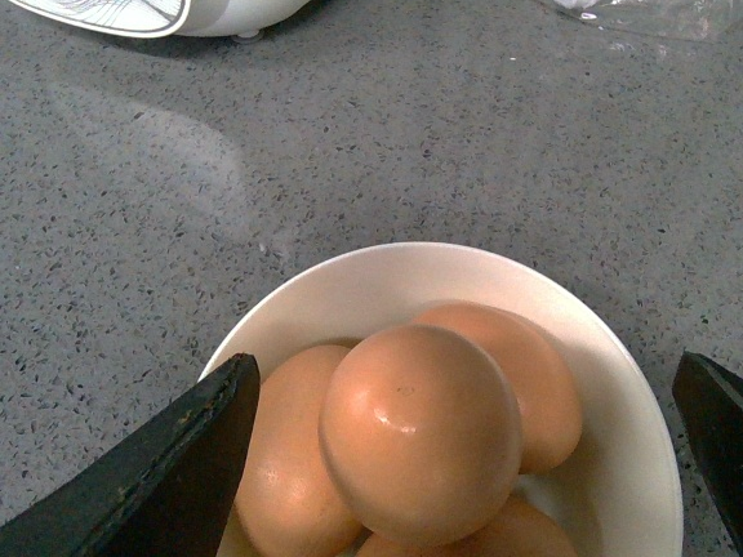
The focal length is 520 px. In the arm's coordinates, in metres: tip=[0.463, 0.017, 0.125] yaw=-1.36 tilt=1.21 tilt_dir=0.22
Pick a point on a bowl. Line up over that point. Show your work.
Bowl: at (614, 495)
Where the gripper would land: (454, 369)
Gap right in the image ≈ 0.041 m
Gap up in the image ≈ -0.012 m
Image right, in the arm's axes = (cos(yaw), sin(yaw)) = (cos(-1.36), sin(-1.36)) = (0.209, -0.978)
Image up, in the arm's axes = (-sin(yaw), cos(yaw)) = (0.978, 0.209)
Move = gap right · image right + gap up · image up = 0.041 · (0.209, -0.978) + (-0.012) · (0.978, 0.209) = (-0.003, -0.043) m
Goal = tip + move = (0.463, 0.017) + (-0.003, -0.043) = (0.460, -0.026) m
Length of the move = √((-0.003)² + (-0.043)²) = 0.043 m
Lined up before the move (within 0.02 m)? 0.043 ≥ 0.02, so no
